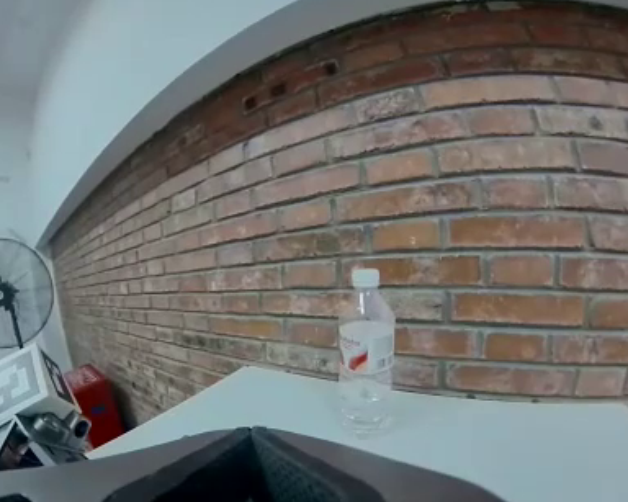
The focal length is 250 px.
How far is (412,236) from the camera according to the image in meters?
0.427

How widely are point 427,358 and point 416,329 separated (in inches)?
2.23

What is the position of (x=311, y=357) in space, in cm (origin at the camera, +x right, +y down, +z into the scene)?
(0.1, 21.9, 48.9)

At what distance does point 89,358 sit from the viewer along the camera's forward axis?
1.120 meters

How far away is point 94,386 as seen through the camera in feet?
2.400

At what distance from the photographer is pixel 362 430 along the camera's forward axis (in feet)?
0.936

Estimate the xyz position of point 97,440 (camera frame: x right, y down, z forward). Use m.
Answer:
(-1.027, 0.901, 0.667)

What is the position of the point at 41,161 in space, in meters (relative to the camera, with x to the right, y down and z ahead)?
(-1.839, -0.793, 1.108)

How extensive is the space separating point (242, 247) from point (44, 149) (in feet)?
5.983

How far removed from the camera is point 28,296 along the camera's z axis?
3.600 ft

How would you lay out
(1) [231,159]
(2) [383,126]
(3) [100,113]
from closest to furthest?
(2) [383,126], (1) [231,159], (3) [100,113]

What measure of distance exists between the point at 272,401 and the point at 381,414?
20.2 centimetres

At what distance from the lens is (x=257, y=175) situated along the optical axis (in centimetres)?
54.9

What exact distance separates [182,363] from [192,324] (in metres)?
0.168

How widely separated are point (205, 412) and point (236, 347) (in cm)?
23.7

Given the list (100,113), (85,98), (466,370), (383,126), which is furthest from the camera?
(85,98)

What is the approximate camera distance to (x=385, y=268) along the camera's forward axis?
0.442m

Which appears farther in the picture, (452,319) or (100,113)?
(100,113)

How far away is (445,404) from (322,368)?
0.240 meters

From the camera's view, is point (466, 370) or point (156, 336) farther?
point (156, 336)

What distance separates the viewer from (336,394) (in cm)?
40.9

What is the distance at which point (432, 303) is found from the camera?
409 mm

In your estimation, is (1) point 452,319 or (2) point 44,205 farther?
(2) point 44,205
